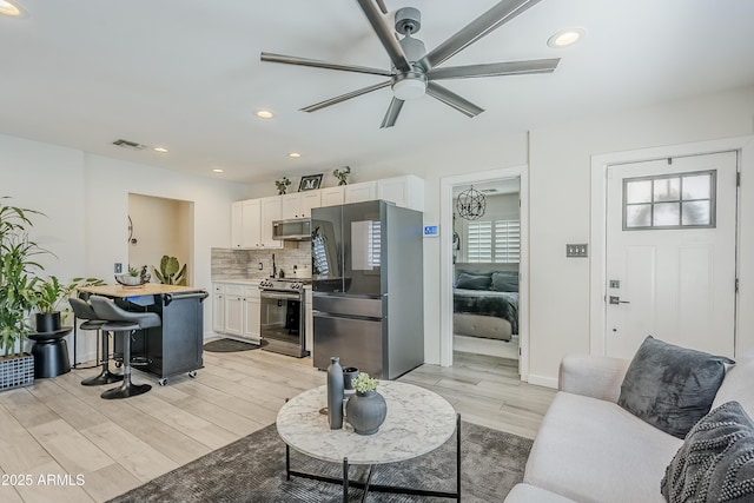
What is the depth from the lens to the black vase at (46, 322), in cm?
366.6
